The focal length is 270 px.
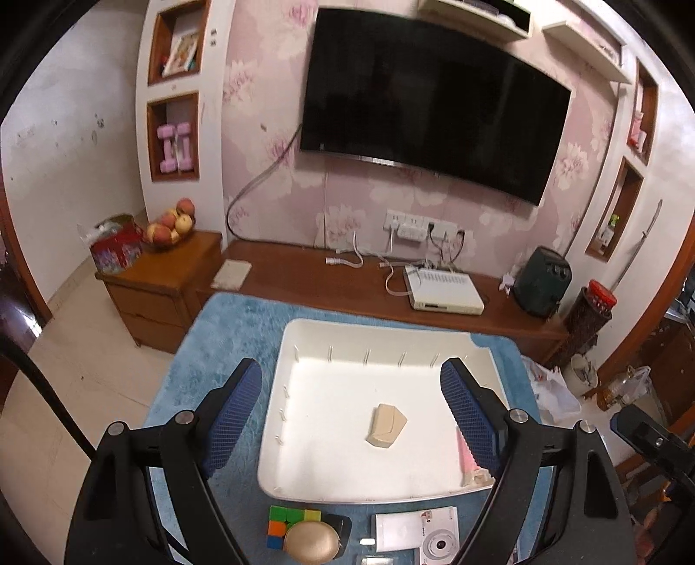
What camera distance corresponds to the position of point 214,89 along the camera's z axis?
2.274 feet

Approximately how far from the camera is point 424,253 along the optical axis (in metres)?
1.236

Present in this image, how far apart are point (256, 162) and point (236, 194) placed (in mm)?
180

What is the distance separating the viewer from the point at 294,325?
37.2 centimetres

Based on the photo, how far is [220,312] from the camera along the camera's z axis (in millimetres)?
467

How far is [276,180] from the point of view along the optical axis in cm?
103.9

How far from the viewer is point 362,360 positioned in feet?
1.396

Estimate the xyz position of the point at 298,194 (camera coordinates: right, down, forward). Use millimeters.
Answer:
(-212, -414, 1078)

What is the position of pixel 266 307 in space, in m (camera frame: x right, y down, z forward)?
(-0.157, 0.032, 0.496)

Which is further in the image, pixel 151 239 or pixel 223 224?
pixel 223 224

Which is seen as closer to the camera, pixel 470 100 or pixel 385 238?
pixel 470 100

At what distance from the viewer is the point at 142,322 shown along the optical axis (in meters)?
0.898

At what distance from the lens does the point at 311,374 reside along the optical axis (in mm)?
401

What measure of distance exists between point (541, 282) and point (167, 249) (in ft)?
5.386

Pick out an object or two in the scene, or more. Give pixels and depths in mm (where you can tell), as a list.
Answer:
- beige block (386, 425): 326 mm
- wooden TV bench (303, 283): 1038 mm
- pink hair roller (466, 456)
- white tray (347, 334): 389 mm

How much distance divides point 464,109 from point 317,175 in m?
0.651

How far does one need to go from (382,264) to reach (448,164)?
1.732 ft

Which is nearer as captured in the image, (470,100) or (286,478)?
(286,478)
